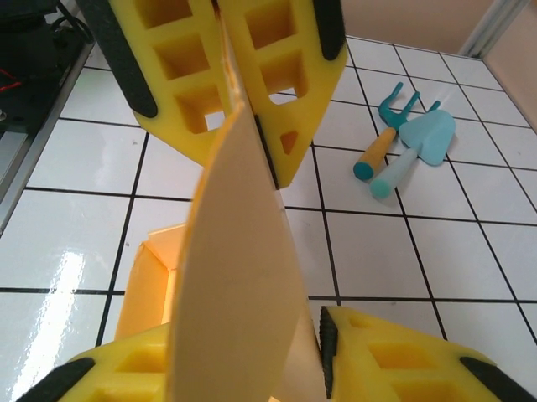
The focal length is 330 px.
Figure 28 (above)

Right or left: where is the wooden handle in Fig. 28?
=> right
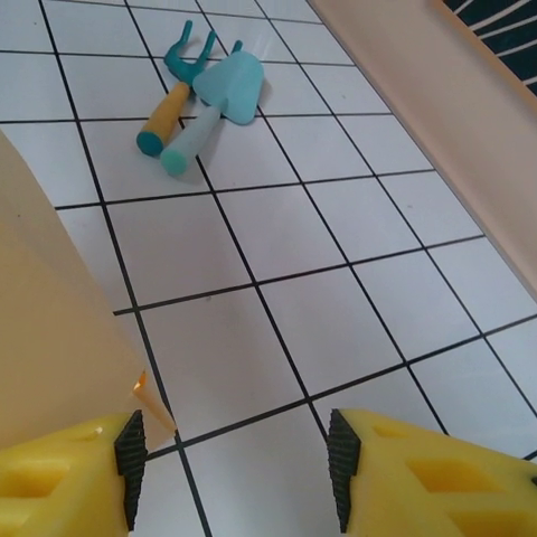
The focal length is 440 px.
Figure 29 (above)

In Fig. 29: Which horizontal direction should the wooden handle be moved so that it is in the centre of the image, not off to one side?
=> right
